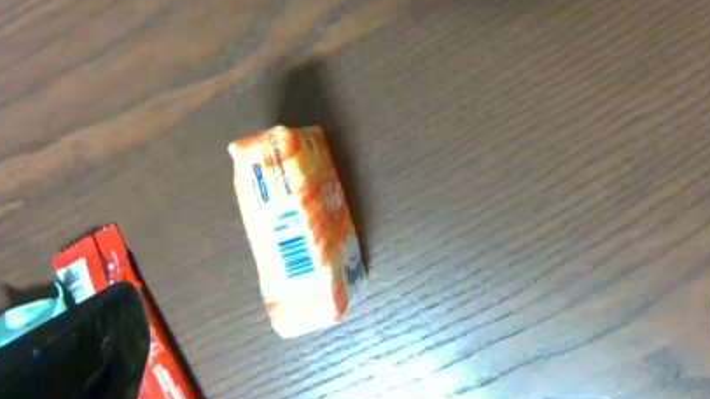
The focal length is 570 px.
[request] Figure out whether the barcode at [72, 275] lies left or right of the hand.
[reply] Left, as far as I can tell.
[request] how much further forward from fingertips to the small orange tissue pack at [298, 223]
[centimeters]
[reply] Approx. 9.7 cm.
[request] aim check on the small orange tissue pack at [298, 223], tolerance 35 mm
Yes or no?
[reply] No.
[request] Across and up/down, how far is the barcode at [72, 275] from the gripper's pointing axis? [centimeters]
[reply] Shift 16.3 cm to the left and 10.6 cm down.
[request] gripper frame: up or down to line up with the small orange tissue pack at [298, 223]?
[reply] Move down.
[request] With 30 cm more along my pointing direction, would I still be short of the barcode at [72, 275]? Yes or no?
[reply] No.
